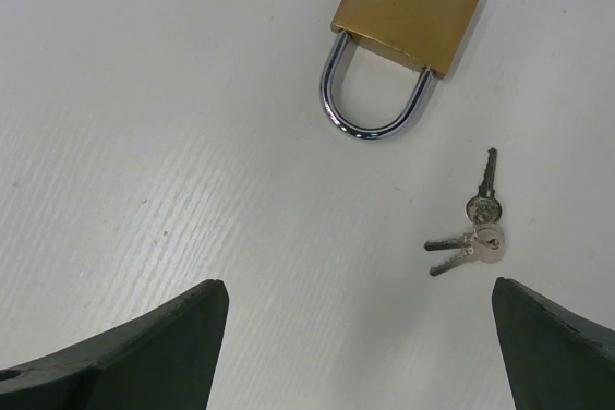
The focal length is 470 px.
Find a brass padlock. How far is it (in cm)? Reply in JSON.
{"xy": [406, 10], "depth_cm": 24.5}
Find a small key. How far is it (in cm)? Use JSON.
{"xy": [483, 206], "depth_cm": 25.9}
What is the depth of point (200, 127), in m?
0.256
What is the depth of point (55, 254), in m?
0.253
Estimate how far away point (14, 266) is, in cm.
25.3
